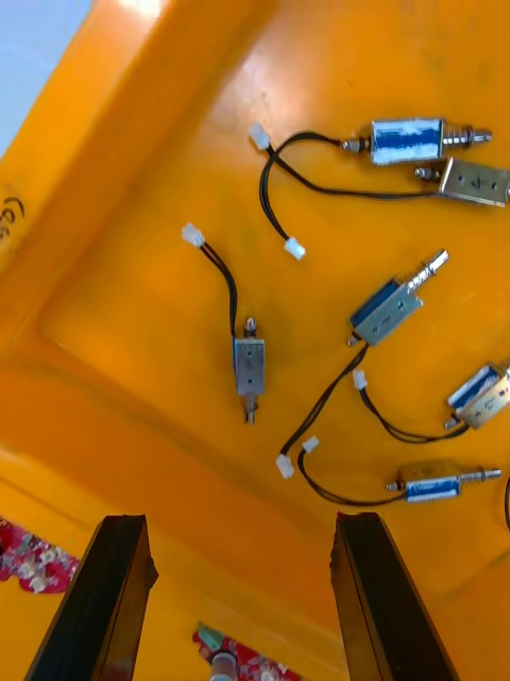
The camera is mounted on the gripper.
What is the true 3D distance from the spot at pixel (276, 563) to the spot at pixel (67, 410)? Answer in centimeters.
12.2 centimeters.
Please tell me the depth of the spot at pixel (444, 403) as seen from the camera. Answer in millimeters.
219 millimeters.
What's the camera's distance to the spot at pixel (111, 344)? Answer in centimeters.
20.5 centimeters.
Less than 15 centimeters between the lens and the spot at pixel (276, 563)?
No.
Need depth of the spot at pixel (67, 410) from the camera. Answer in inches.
7.2 inches.
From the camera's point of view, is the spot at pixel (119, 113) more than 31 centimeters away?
No.
